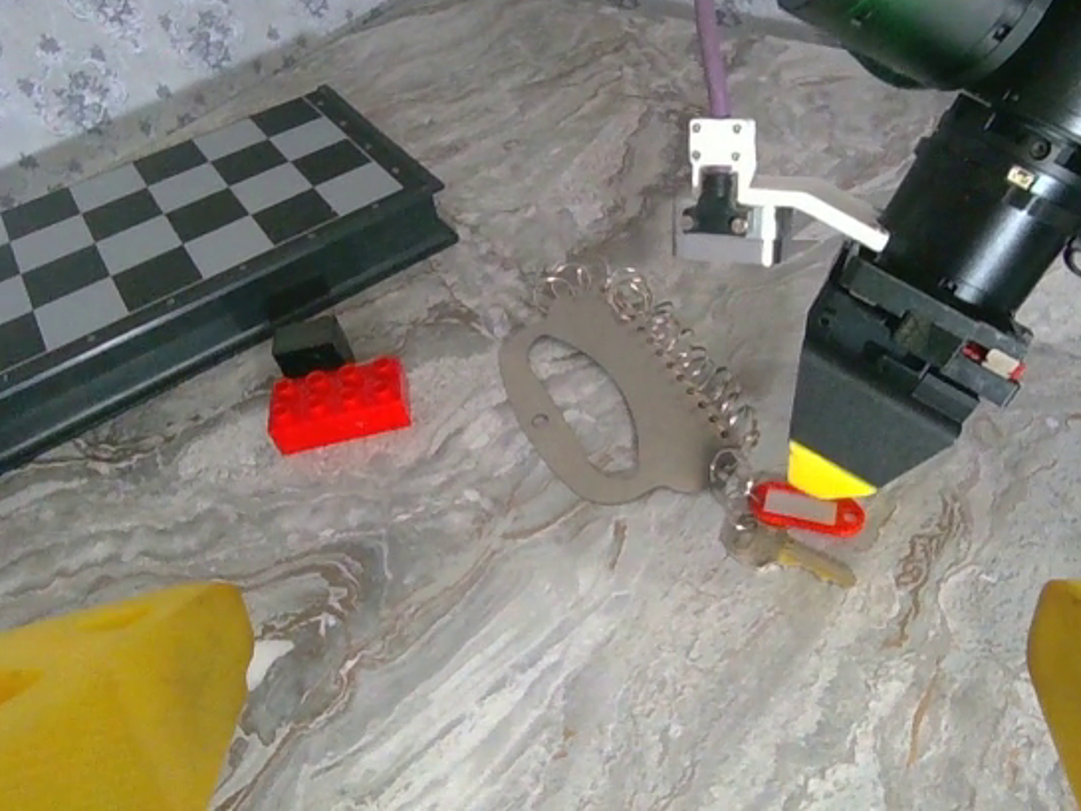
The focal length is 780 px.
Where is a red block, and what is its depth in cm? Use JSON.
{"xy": [352, 403], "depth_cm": 37.0}
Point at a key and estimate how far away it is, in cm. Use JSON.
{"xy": [758, 544], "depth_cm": 32.3}
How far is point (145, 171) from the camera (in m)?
0.494
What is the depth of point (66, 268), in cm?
42.8
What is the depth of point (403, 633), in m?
0.308
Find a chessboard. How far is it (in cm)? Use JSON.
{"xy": [153, 266], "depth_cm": 42.3}
